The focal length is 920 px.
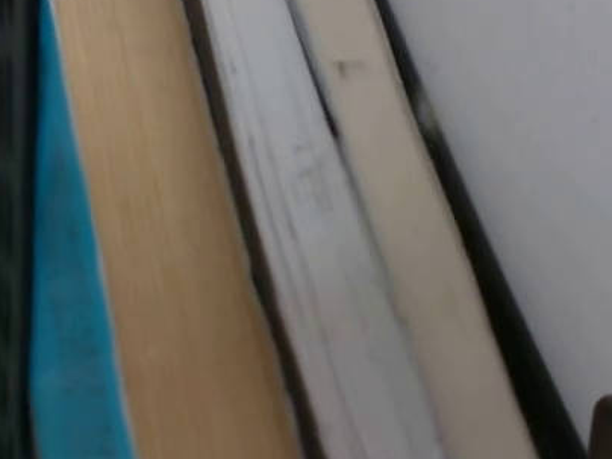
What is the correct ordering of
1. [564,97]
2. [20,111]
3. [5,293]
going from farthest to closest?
[5,293] > [20,111] > [564,97]

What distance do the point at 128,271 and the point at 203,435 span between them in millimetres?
27

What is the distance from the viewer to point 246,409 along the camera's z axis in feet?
0.434

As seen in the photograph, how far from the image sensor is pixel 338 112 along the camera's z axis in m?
0.149

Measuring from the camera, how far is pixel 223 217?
0.146 metres

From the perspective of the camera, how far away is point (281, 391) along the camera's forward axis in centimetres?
13.5

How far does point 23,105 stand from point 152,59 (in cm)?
4.2

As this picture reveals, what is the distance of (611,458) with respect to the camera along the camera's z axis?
10.5 centimetres

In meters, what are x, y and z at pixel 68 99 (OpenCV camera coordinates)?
(-0.038, -0.021, 0.150)

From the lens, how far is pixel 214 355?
0.442ft

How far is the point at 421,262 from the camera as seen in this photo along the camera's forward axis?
14.1cm

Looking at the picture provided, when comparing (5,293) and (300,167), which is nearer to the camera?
(300,167)

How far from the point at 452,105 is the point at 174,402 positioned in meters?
0.065

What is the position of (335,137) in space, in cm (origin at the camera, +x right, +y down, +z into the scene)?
(0.5, -1.5, 14.7)

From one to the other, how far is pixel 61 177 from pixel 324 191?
0.166 ft

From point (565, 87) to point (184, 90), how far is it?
0.065m

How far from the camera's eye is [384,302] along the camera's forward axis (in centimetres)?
13.7

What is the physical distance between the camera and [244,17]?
154 mm

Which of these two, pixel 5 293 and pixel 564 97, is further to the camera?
pixel 5 293

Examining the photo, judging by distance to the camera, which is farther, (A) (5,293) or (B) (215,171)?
(A) (5,293)

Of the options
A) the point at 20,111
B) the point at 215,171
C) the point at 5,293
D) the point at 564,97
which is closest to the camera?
the point at 564,97

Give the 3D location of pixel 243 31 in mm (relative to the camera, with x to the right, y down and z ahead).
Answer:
(-10, -33, 153)

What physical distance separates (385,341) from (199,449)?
0.100 feet
